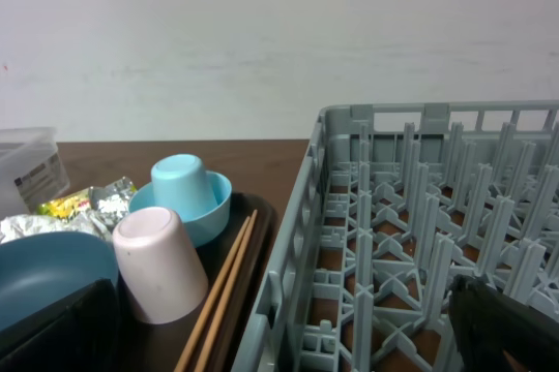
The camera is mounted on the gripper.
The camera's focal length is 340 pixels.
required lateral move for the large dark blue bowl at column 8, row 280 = left
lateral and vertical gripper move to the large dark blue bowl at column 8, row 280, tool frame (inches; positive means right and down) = [-10.6, 6.1]
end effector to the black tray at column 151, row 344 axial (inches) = 4.8
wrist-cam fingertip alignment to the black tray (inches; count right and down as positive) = [-4.0, 6.4]
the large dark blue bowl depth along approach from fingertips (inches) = 7.5
